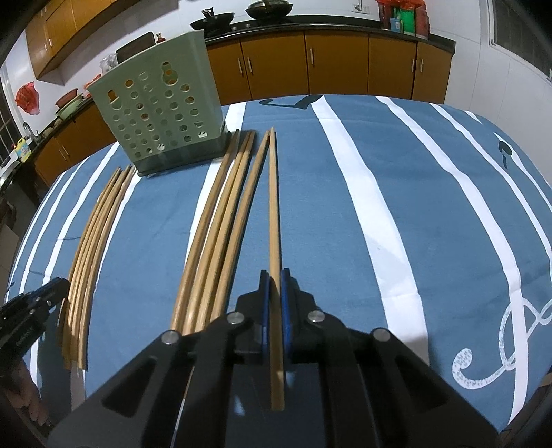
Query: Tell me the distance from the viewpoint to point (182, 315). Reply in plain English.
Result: The camera is 122 mm from point (182, 315).
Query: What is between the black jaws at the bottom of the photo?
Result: A thin wooden stick
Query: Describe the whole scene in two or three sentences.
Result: Several long, thin wooden sticks lie on a dark blue cloth with white stripes, and a green container with holes stands near the back left. Black gripper jaws reach in from the bottom of the view. Behind the table are wooden cabinets and a dark countertop with pans on it.
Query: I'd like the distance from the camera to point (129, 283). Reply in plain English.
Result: Somewhere near 141 mm.
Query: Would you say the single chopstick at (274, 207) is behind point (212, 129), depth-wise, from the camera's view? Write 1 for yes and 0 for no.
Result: 0
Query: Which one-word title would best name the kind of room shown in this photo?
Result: Kitchen
